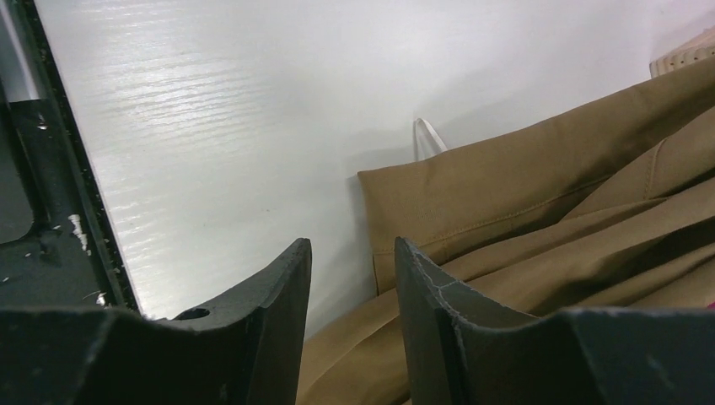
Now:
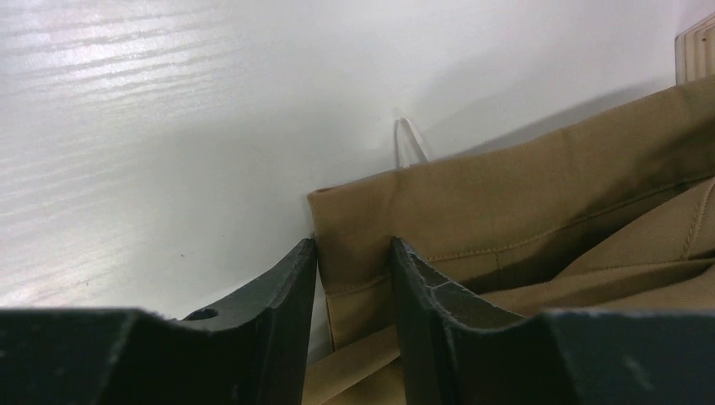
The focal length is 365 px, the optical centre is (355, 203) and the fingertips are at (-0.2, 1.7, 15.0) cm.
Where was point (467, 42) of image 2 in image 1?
[469, 63]
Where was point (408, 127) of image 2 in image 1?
[424, 125]
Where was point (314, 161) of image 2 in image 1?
[353, 148]
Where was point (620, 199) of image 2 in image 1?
[604, 173]
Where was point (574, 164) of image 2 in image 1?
[564, 145]
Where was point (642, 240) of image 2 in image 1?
[615, 190]
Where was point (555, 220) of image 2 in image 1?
[553, 189]
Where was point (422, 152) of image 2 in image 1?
[436, 142]
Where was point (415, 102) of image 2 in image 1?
[429, 106]
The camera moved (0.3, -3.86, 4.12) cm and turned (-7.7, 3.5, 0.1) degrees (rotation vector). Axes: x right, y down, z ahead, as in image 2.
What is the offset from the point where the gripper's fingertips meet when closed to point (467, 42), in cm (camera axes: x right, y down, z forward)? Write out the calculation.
In image 1: (469, 63)
Lens distortion: small
Corrected for the turn = (469, 63) rotated by (7.7, -3.5, -0.1) degrees = (451, 6)
Disparity in y = 6 - 42 = -36 px
Pixels from centre = 6 - 203 = -197 px
Depth = (focal length * move down - pixels from centre * move ahead) / disparity = (365 * (-3.86) - (-197) * 4.12) / (-36) = (-1408.9 - (-811.64)) / (-36) = -597.26 / (-36) = 16.6 cm
Right of the camera = (x - centre x) * depth / focal length = (467 - 355) * 16.6 / 365 = 5.1 cm
Down from the camera = (y - centre y) * depth / focal length = (42 - 203) * 16.6 / 365 = -7.3 cm
Offset = (right, down, depth) - fingertips = (5.1, -7.3, 16.6) - (-0.2, 1.7, 15.0) = (5.3, -9.0, 1.6) cm
Would the fingertips close on that exact spot? no
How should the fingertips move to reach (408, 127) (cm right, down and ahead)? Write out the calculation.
In image 1: (424, 125)
Lens distortion: small
Corrected for the turn = (424, 125) rotated by (7.7, -3.5, -0.1) degrees = (403, 73)
Disparity in y = 73 - 127 = -54 px
Pixels from centre = 73 - 203 = -130 px
Depth = (focal length * move down - pixels from centre * move ahead) / disparity = (365 * (-3.86) - (-130) * 4.12) / (-54) = (-1408.9 - (-535.6)) / (-54) = -873.3 / (-54) = 16.2 cm
Right of the camera = (x - centre x) * depth / focal length = (408 - 355) * 16.2 / 365 = 2.4 cm
Down from the camera = (y - centre y) * depth / focal length = (127 - 203) * 16.2 / 365 = -3.4 cm
Offset = (right, down, depth) - fingertips = (2.4, -3.4, 16.2) - (-0.2, 1.7, 15.0) = (2.6, -5.1, 1.2) cm
Would the fingertips close on that exact spot? no
